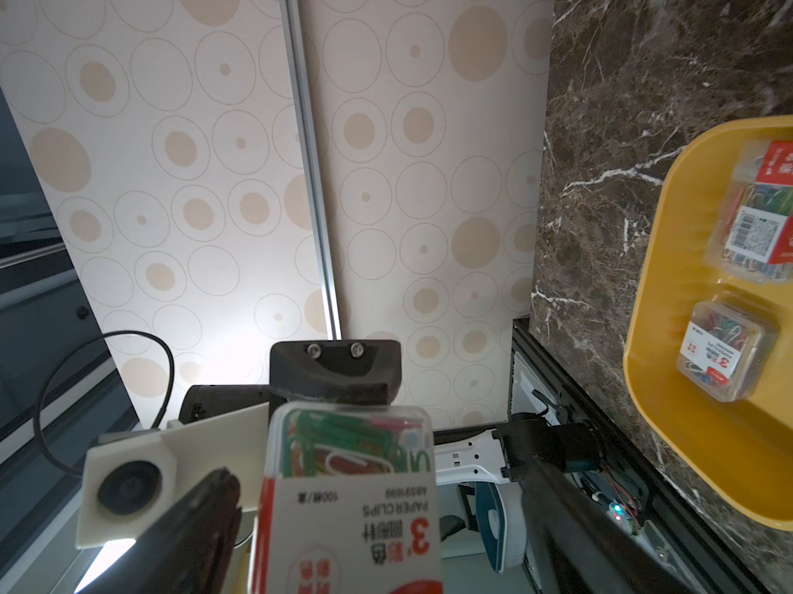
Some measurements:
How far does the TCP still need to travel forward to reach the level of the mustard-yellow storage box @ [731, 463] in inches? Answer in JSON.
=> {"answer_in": 4.7}
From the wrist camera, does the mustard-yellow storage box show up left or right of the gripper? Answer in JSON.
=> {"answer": "right"}
